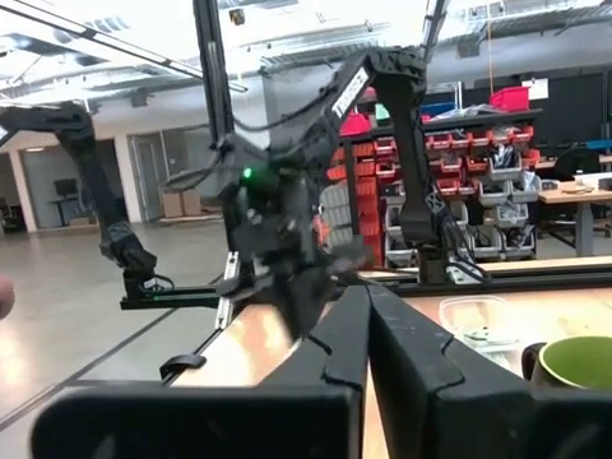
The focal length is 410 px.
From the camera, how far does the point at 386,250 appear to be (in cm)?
262.7

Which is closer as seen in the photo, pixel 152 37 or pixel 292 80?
pixel 152 37

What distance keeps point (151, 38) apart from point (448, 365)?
5337mm

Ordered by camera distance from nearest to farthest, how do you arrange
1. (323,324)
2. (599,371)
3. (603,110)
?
(323,324)
(599,371)
(603,110)

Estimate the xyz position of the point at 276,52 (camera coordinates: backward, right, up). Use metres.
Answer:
(-5.056, -0.362, 2.166)

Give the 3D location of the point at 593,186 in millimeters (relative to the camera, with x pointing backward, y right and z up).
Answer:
(-2289, 1666, 247)

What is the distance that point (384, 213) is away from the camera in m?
2.642

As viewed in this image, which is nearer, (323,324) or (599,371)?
(323,324)

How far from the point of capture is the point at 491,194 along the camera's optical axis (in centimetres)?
226.9

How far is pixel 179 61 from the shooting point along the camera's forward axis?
17.329 feet

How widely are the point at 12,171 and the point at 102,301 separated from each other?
106.94 inches

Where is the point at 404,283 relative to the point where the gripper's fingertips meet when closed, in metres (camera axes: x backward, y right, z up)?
(-0.646, 0.169, -0.082)

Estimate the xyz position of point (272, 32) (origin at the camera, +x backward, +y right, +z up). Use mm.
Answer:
(-4584, -371, 2192)

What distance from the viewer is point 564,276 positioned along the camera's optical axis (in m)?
0.691

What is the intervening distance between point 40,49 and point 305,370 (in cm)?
566.3

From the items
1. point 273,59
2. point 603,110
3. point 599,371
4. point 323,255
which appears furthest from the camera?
point 273,59

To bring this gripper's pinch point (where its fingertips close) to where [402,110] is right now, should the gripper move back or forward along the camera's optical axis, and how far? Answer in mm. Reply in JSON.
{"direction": "forward", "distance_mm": 547}

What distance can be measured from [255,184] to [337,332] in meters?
0.362

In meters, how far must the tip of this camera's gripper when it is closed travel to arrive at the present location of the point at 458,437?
0.062

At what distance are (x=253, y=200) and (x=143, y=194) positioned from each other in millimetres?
5554

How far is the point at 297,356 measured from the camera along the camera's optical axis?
0.068 m

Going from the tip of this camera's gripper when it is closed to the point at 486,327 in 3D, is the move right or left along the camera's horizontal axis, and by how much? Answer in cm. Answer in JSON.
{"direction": "right", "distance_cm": 23.7}

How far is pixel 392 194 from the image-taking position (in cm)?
260.3

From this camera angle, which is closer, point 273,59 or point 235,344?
point 235,344

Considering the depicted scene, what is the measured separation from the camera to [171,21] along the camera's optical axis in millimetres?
4238

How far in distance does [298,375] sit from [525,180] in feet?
8.262

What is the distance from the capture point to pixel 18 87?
510.4 cm
